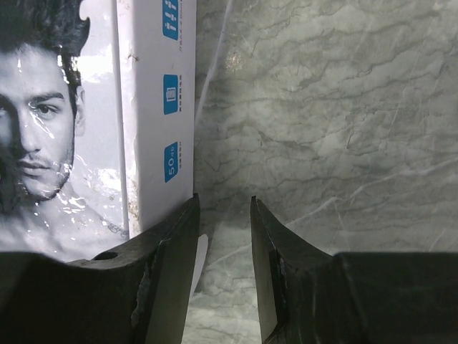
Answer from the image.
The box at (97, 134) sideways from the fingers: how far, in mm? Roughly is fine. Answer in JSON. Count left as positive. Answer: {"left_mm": 42}
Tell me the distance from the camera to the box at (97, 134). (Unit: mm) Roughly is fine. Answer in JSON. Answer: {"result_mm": 98}
